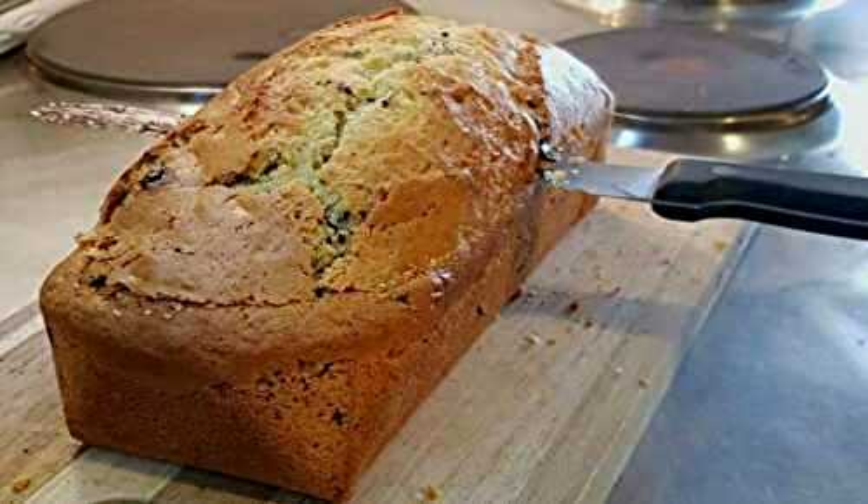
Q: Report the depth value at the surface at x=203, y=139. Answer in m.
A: 0.902 m
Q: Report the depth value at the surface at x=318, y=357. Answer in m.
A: 0.833 m
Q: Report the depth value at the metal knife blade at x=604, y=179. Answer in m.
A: 0.969 m
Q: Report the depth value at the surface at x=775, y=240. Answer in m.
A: 1.041 m
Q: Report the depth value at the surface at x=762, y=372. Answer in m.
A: 0.945 m
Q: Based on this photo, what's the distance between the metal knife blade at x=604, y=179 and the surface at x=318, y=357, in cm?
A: 20.5 cm
